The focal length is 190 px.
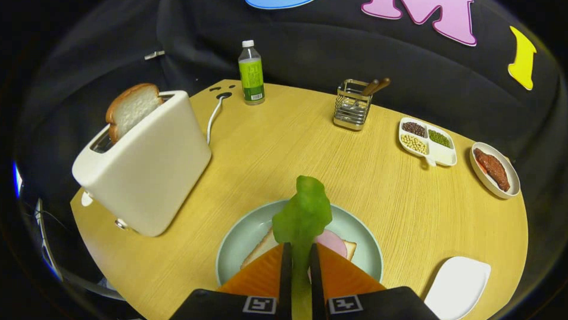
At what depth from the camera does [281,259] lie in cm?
11.4

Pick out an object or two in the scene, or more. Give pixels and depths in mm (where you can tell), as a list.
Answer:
- wire holder [352, 103]
- pale green plate [232, 243]: 224 mm
- white toaster [146, 162]: 206 mm
- white tray [457, 288]
- bottle [251, 73]: 469 mm

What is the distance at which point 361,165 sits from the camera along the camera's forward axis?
0.349 m

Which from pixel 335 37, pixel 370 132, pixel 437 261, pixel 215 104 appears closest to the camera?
pixel 437 261

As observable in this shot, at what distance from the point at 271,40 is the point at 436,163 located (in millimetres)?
651

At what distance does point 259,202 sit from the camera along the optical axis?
29.9cm

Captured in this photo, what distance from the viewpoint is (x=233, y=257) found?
0.215 meters

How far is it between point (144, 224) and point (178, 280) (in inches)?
4.07

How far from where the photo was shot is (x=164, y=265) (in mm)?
215

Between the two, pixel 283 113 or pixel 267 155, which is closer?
pixel 267 155

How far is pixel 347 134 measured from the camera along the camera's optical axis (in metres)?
0.423

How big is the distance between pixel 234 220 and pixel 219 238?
4.0cm

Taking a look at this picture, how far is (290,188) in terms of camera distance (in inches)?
12.53

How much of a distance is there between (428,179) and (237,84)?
2.460 feet

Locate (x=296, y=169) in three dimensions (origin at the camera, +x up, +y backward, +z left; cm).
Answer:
(-2.0, -35.2, -2.2)

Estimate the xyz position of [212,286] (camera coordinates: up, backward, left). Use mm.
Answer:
(-190, -194, 101)

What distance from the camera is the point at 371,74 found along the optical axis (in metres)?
0.507

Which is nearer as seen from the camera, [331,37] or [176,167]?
[176,167]
